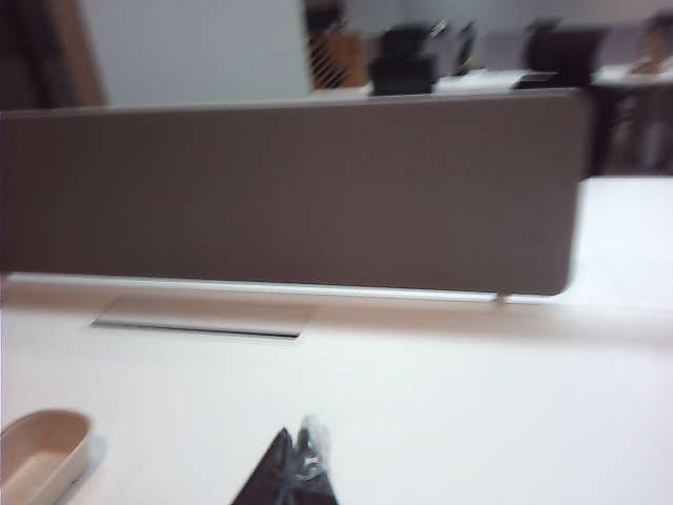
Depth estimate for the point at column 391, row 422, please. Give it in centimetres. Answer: Approx. 59.7 cm.
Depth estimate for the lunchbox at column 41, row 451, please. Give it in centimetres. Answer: Approx. 57.7 cm.
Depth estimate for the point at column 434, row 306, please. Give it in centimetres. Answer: Approx. 85.0 cm.
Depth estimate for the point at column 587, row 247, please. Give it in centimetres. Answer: Approx. 103.1 cm.
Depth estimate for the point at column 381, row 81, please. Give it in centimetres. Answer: Approx. 223.7 cm.
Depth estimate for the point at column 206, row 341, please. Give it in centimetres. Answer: Approx. 79.4 cm.
